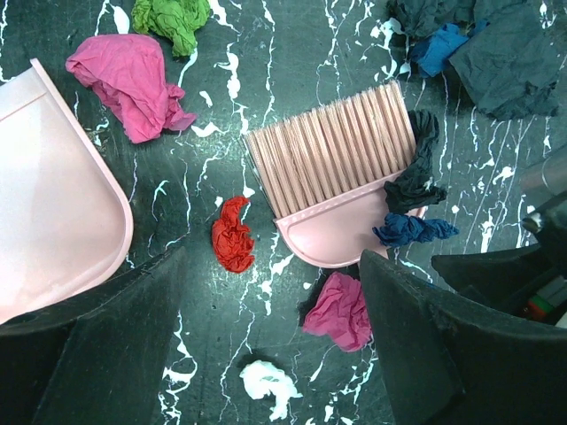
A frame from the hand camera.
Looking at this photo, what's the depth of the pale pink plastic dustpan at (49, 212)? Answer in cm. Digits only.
21.4
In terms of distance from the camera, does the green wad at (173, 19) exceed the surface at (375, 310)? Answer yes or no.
Yes.
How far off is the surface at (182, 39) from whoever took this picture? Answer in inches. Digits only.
7.9
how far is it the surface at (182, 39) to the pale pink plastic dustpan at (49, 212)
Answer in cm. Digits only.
13.4
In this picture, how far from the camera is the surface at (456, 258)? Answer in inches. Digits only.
8.8
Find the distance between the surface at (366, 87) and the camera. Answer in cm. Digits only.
25.0
